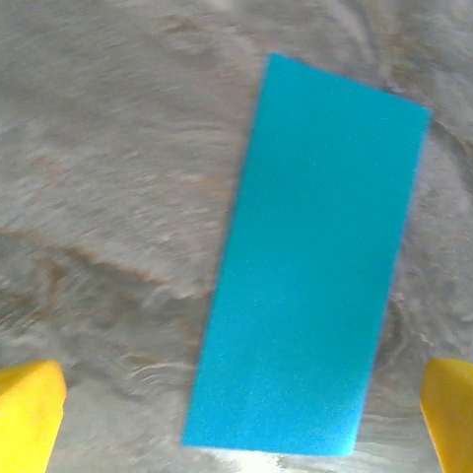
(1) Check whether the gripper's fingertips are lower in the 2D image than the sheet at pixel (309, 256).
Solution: yes
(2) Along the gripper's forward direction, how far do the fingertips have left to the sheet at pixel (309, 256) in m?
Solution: 0.111
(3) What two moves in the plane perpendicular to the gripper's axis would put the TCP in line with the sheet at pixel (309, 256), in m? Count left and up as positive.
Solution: -0.037, -0.025
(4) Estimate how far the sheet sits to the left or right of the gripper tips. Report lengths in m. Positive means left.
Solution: -0.037
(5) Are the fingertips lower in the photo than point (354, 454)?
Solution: no
